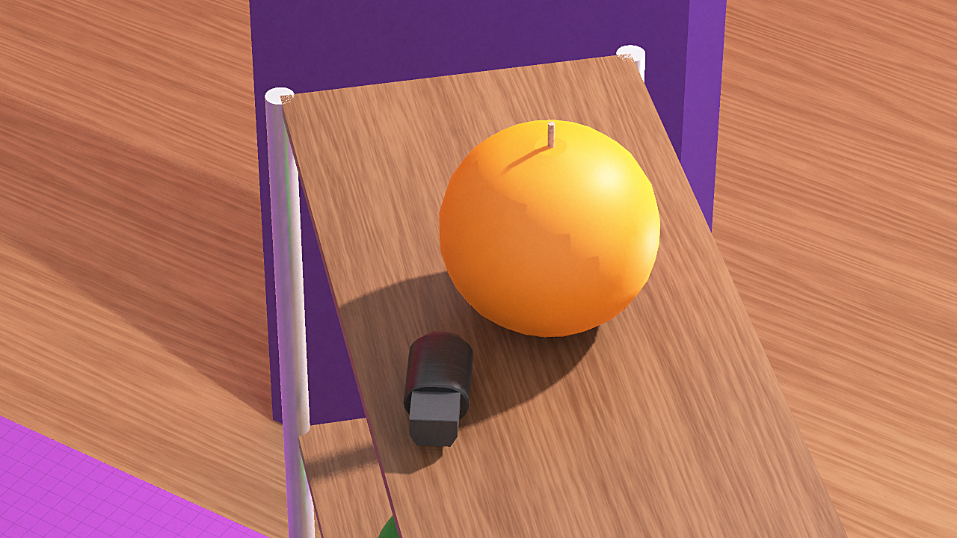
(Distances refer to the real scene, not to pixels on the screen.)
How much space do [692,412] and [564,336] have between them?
0.063m

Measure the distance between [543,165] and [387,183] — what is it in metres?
0.130

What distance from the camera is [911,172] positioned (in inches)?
144.77

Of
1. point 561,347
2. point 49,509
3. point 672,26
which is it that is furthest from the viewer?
point 672,26

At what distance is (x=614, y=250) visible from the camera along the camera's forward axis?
1051 mm

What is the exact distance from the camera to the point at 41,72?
3846mm

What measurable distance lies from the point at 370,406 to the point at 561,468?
0.250ft

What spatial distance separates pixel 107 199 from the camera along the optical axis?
3.631 meters

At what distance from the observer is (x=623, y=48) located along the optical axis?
4.078ft

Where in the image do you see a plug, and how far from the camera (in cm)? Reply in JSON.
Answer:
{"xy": [437, 387], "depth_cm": 104.5}

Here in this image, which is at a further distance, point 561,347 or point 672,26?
point 672,26

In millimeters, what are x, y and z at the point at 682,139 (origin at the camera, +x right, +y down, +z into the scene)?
(191, -121, 2737)

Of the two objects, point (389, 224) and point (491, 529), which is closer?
point (491, 529)

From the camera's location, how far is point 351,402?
3.212 metres

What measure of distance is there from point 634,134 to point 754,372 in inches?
6.06

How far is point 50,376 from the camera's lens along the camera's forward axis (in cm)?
336.9

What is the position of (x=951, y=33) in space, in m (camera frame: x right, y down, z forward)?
(0.633, -0.315, 3.920)

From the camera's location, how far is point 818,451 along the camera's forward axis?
3.270 meters
